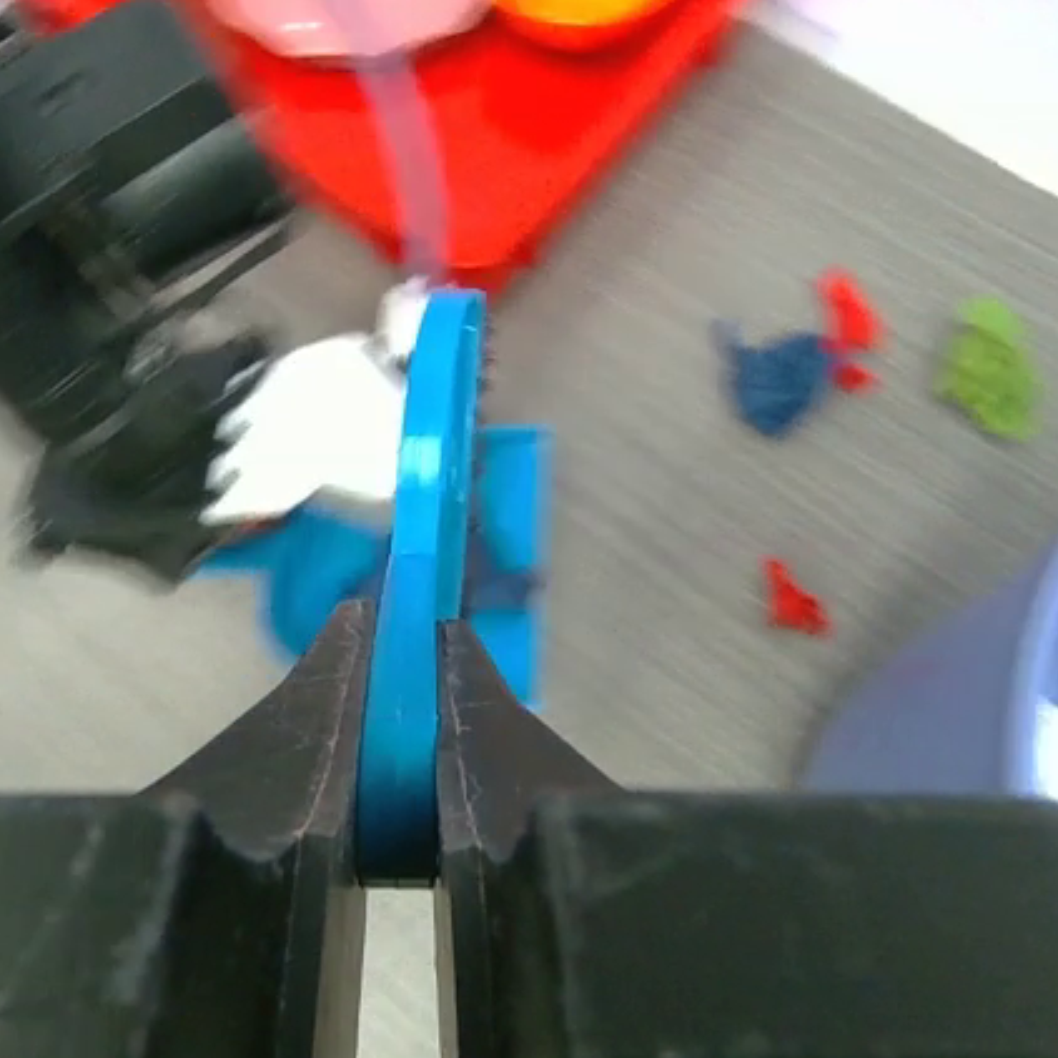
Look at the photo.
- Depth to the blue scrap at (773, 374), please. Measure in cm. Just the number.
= 50.3
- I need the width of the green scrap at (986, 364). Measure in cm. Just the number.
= 4.7
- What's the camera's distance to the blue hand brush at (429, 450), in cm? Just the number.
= 15.6
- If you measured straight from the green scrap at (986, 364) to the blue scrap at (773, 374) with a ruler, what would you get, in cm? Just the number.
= 10.6
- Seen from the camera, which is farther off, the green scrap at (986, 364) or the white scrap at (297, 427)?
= green scrap
